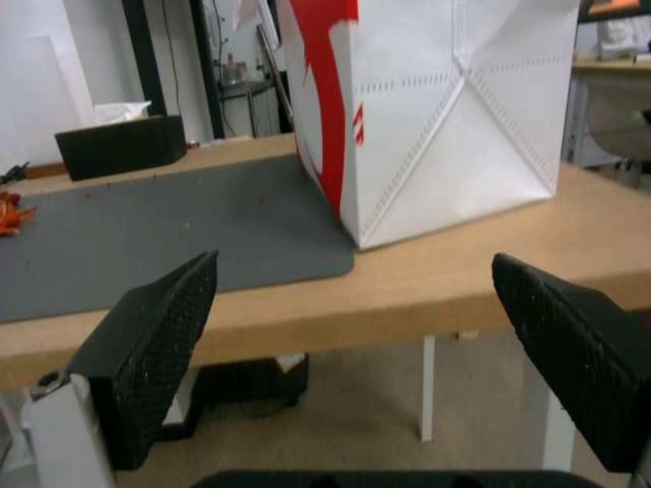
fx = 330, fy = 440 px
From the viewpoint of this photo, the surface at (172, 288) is 9.2 centimeters away.
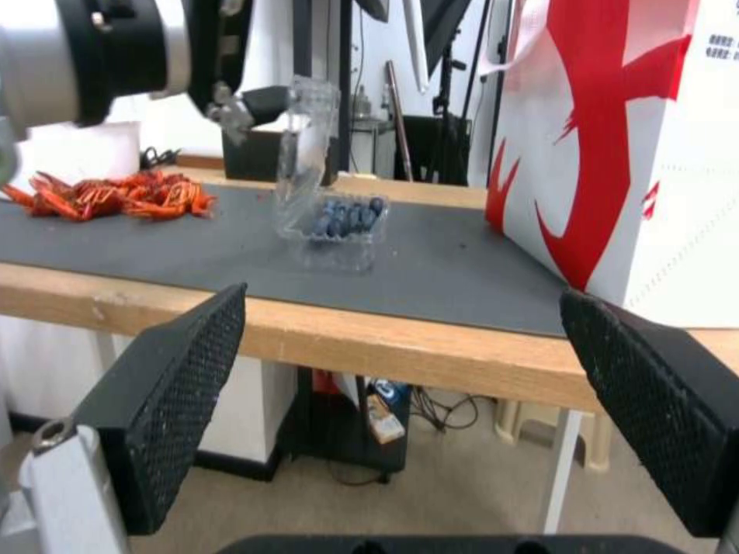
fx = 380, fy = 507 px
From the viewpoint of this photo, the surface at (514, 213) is 45.4 centimeters away.
